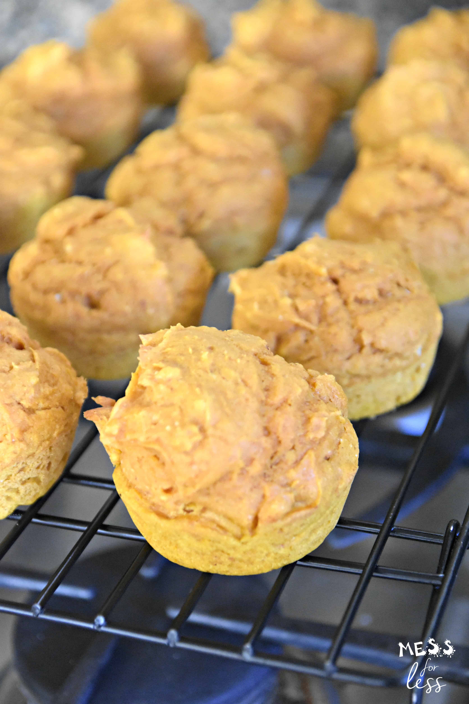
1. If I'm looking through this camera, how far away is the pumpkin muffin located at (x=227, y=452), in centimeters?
21.6 cm.
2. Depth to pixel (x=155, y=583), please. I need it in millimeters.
258 mm.
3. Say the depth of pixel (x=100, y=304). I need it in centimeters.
27.8 cm.
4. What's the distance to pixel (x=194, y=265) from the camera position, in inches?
11.4 in.
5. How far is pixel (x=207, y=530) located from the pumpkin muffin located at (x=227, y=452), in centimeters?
1.7 cm.
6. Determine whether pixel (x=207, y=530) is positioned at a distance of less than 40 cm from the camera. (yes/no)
Yes.
